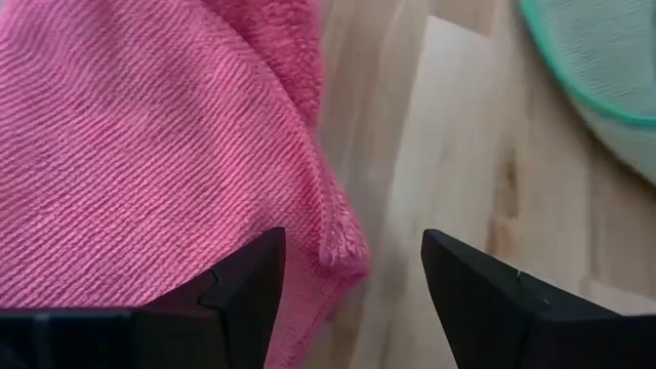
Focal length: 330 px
Who's closer to the camera, point <557, 89> or point <113, 135>? Use a full sentence. Answer: From the camera's viewpoint, the closer of point <557, 89> and point <113, 135> is point <113, 135>.
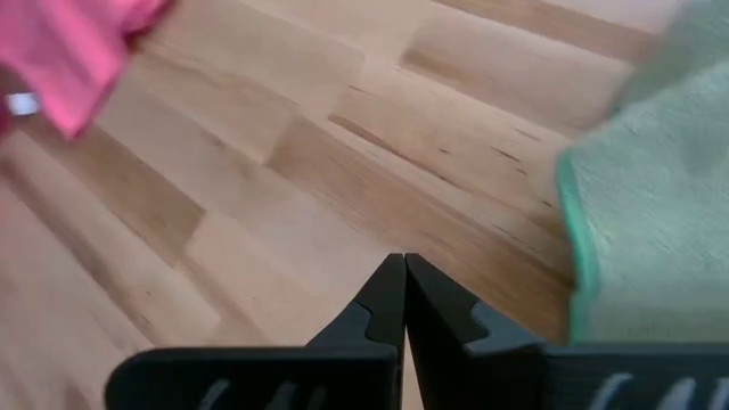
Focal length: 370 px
Who's closer to the camera, point <98, 37> or point <695, 324>? Use a full sentence. Answer: From the camera's viewpoint, the closer of point <98, 37> and point <695, 324> is point <695, 324>.
